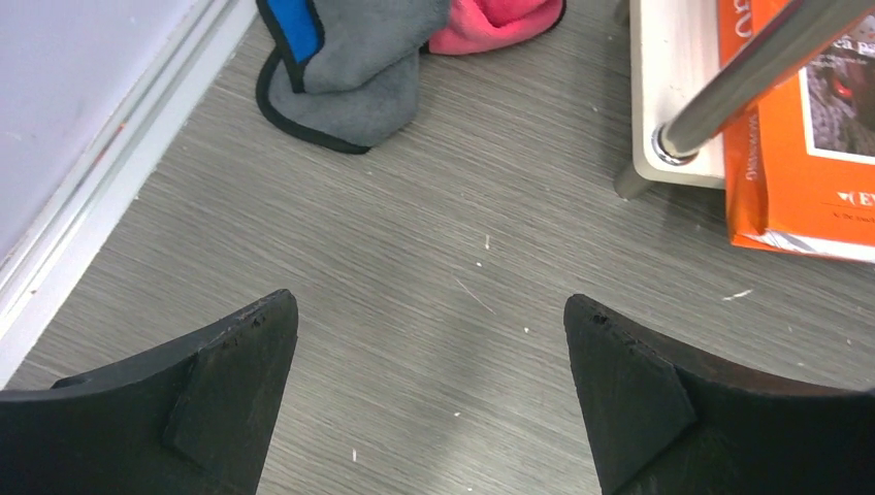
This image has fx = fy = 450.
What's the horizontal offset of the orange paperback at pixel (x=800, y=143) from the tool tip in this view?
A: left: 8.1 inches
B: right: 8.1 inches
B
I need the distance between the fingertips and the silver post at pixel (x=812, y=21).
A: 4.1 inches
B: 13.3 inches
C: 2.3 inches
D: 7.4 inches
D
How far must I push the gripper forward so the fingertips line up with the orange paperback at pixel (x=800, y=143)?
A: 2.4 inches
B: 1.2 inches
C: 4.8 inches
C
